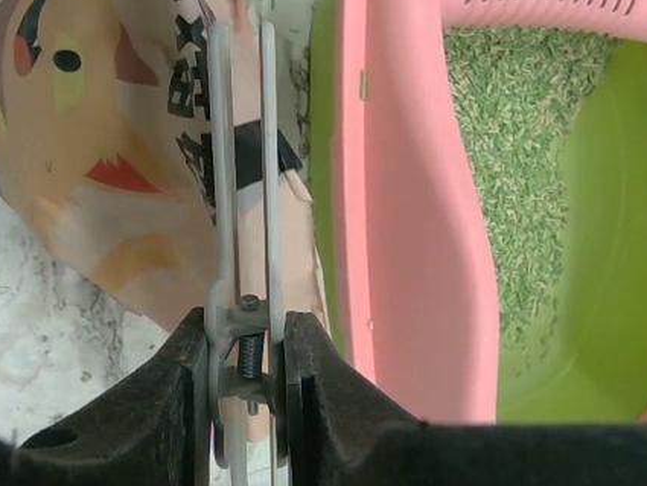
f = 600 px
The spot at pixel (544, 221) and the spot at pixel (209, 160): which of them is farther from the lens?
The spot at pixel (544, 221).
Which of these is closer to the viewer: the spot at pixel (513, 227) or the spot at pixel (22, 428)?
The spot at pixel (22, 428).
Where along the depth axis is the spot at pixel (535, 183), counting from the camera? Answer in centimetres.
46.8 cm.
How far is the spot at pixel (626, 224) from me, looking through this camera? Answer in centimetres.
46.5 cm.
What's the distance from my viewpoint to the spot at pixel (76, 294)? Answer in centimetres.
31.0 cm.
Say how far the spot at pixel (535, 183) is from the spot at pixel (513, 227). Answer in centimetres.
4.1 cm.
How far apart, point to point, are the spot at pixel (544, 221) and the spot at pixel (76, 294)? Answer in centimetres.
34.9 cm.
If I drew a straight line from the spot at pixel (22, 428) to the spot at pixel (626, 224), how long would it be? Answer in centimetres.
43.3 cm.
